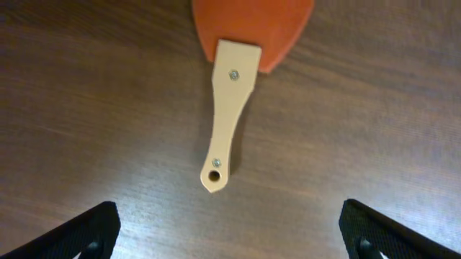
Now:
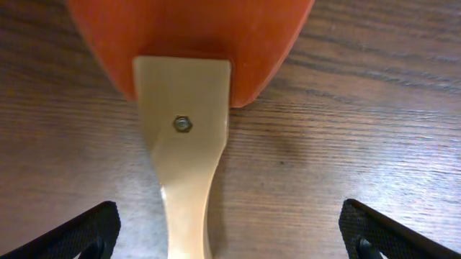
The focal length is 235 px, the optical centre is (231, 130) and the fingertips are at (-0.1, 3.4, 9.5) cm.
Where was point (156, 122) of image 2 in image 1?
[222, 72]
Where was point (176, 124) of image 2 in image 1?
[231, 74]
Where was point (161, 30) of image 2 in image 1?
[233, 30]
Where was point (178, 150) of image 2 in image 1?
[229, 88]
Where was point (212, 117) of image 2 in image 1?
[249, 73]
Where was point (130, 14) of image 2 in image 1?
[221, 21]
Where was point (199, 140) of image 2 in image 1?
[241, 84]
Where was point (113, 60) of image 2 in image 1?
[208, 40]
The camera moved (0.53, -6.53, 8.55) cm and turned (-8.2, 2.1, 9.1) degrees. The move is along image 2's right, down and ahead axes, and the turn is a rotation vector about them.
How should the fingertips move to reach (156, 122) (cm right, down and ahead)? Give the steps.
Match in image 1: (222, 72)
Lens distortion: small
Without the rotation = (222, 72) rotated by (8.2, -2.1, -9.1) degrees = (200, 38)
Parallax in y = 38 - 122 = -84 px
Pixels from centre = 38 - 130 = -92 px
Depth = (focal length * move down - pixels from centre * move ahead) / parallax = (235 * (-6.53) - (-92) * 8.55) / (-84) = (-1534.55 - (-786.6)) / (-84) = -747.95 / (-84) = 8.9 cm
Right of the camera = (x - centre x) * depth / focal length = (156 - 231) * 8.9 / 235 = -2.8 cm
Down from the camera = (y - centre y) * depth / focal length = (122 - 130) * 8.9 / 235 = -0.3 cm
From the fingertips = (right, down, depth) - fingertips = (-2.8, -0.3, 8.9) - (-0.1, 3.4, 9.5) = (-2.7, -3.7, -0.6) cm
Is that point where the fingertips would close? no
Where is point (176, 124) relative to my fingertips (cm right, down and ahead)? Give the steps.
Match in image 1: (231, 74)
Lens distortion: small
Without the rotation = (231, 74) rotated by (8.2, -2.1, -9.1) degrees = (210, 38)
Parallax in y = 38 - 124 = -86 px
Pixels from centre = 38 - 130 = -92 px
Depth = (focal length * move down - pixels from centre * move ahead) / parallax = (235 * (-6.53) - (-92) * 8.55) / (-86) = (-1534.55 - (-786.6)) / (-86) = -747.95 / (-86) = 8.7 cm
Right of the camera = (x - centre x) * depth / focal length = (176 - 231) * 8.7 / 235 = -2.0 cm
Down from the camera = (y - centre y) * depth / focal length = (124 - 130) * 8.7 / 235 = -0.2 cm
From the fingertips = (right, down, depth) - fingertips = (-2.0, -0.2, 8.7) - (-0.1, 3.4, 9.5) = (-1.9, -3.6, -0.8) cm
Is that point where the fingertips would close? no
